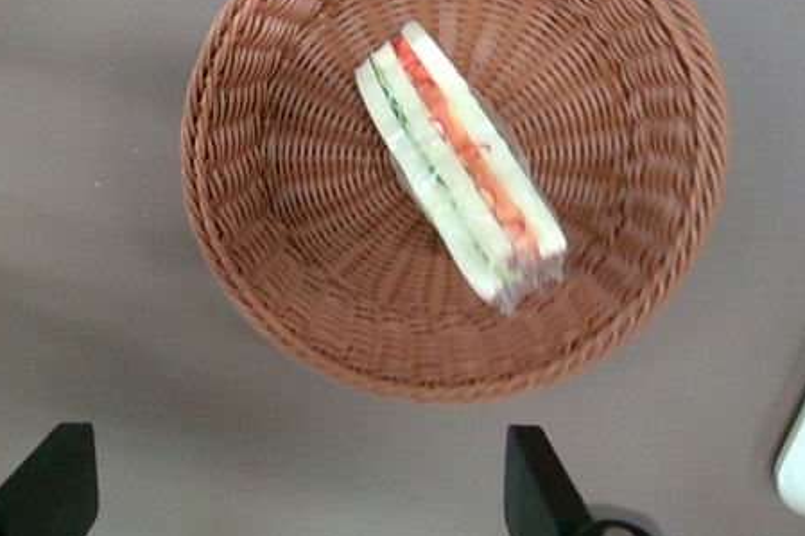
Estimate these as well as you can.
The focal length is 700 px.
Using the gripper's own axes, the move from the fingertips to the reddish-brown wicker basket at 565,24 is 13 cm right, 12 cm up and 25 cm forward.
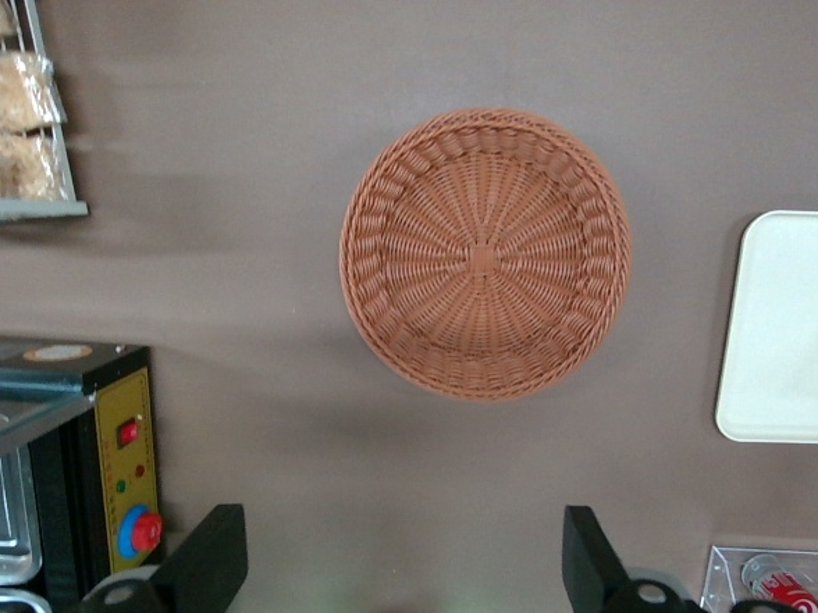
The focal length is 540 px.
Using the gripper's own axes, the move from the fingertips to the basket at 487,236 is 6 cm right, 9 cm up and 44 cm forward.
